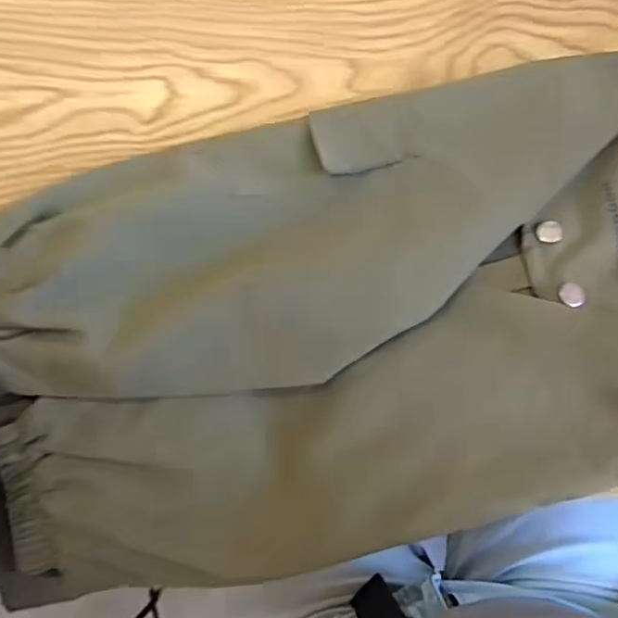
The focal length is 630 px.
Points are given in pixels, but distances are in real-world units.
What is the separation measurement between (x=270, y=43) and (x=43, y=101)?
0.16m

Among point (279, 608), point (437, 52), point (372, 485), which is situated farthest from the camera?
point (279, 608)

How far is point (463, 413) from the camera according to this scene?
341 millimetres

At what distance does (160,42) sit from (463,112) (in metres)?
0.23

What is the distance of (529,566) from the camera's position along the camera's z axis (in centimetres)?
51.1

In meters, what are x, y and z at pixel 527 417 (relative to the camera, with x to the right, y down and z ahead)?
(0.123, 0.061, 0.337)

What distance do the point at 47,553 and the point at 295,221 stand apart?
0.23 metres

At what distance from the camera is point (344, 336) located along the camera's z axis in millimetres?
359

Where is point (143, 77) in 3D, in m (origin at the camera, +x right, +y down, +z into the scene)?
(-0.111, -0.160, 0.462)

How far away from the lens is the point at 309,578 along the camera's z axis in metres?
0.57

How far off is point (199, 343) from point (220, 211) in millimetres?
79

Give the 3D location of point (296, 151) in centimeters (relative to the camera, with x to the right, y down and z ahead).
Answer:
(-0.5, -9.5, 38.9)

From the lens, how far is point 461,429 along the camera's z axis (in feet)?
1.12

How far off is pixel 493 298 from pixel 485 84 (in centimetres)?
13.0

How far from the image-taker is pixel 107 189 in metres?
0.38

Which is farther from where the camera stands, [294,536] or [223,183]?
[223,183]

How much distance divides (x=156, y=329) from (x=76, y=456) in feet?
0.27

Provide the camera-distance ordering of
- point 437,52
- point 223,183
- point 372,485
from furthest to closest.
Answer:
point 437,52
point 223,183
point 372,485

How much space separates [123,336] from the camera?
35.3 cm

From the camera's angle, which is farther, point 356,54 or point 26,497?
point 356,54

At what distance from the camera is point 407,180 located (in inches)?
14.81

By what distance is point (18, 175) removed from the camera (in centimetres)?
45.1

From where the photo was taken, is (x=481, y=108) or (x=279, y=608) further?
(x=279, y=608)
